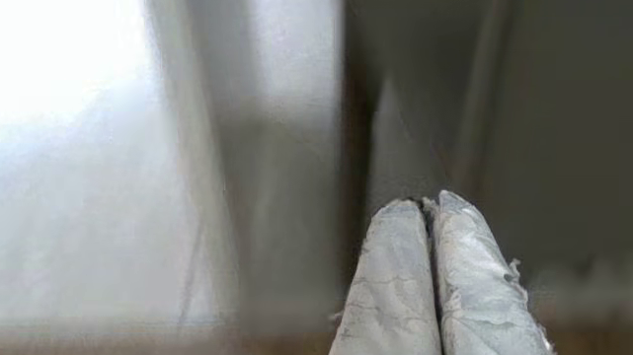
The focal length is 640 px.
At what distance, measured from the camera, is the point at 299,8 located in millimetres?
1753

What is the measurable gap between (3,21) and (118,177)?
0.755 metres

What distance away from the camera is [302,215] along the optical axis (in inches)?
45.49

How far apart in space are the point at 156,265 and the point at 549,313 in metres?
0.640

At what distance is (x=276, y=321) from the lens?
0.974m

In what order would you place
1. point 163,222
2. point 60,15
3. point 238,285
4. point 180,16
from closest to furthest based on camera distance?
point 180,16
point 238,285
point 163,222
point 60,15

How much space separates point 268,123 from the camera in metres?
1.379

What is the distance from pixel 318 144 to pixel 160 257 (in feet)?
1.333

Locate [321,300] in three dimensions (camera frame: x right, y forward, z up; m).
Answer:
(0.010, 1.001, -0.194)

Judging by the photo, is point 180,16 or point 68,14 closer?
point 180,16

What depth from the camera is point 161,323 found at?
3.228 ft

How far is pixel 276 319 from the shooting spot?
3.206ft

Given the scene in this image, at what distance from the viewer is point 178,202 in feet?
3.924

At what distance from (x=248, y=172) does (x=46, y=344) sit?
40.5 centimetres

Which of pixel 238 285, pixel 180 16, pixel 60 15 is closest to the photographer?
pixel 180 16

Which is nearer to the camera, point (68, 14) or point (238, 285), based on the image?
point (238, 285)

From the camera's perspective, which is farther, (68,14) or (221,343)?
(68,14)

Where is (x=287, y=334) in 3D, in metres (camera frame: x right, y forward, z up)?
(-0.041, 0.953, -0.237)

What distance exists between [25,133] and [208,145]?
2.525 ft

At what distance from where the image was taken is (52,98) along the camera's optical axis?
1482 millimetres

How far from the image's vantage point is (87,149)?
1333mm

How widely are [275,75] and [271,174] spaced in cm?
35.5

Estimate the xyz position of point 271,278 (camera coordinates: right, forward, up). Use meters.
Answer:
(-0.071, 1.044, -0.166)
